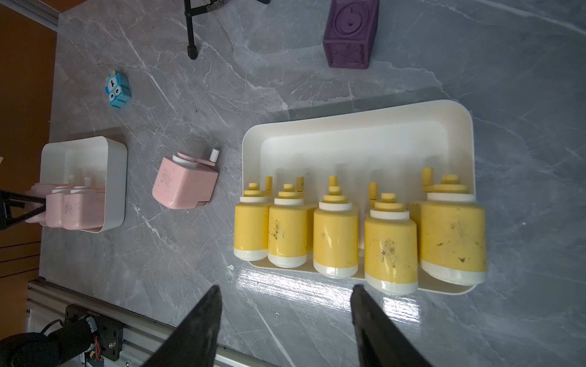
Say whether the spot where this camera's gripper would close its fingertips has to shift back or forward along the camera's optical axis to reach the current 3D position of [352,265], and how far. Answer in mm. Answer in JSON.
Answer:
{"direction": "forward", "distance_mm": 109}

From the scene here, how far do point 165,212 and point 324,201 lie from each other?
0.340 metres

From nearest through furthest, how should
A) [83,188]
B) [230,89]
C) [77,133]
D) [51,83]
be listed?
[230,89], [83,188], [77,133], [51,83]

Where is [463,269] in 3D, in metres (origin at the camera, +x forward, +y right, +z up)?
(0.164, 0.141, -0.067)

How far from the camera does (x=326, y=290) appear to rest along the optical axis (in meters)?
0.290

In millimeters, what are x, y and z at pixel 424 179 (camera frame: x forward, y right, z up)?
(234, 157, 0)

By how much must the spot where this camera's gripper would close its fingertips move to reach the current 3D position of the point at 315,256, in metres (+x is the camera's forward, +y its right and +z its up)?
(0.120, 0.029, -0.025)

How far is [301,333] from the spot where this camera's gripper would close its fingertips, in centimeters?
26.0

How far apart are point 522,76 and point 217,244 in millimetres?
456

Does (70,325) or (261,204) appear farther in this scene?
(70,325)

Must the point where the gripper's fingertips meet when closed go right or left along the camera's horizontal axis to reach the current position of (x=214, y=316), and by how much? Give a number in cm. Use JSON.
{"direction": "left", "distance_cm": 3.1}

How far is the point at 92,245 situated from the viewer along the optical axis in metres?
0.488

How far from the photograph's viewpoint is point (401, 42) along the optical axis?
27.0 cm

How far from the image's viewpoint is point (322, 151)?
0.976ft

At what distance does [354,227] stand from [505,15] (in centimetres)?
28.4

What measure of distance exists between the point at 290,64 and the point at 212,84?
15.4 centimetres

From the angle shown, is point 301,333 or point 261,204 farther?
point 301,333

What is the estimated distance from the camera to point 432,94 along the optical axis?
0.255 m

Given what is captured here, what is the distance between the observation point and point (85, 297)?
489mm

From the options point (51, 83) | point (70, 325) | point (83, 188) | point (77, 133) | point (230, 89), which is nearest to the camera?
point (230, 89)

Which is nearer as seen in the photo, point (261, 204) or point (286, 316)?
point (261, 204)

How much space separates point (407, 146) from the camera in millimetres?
259

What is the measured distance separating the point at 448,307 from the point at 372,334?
244mm

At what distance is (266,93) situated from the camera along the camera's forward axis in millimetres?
339

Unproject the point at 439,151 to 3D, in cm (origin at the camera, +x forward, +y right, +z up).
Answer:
(24.7, 18.4, 3.1)

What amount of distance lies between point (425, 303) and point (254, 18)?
469mm

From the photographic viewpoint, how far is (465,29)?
24.5 centimetres
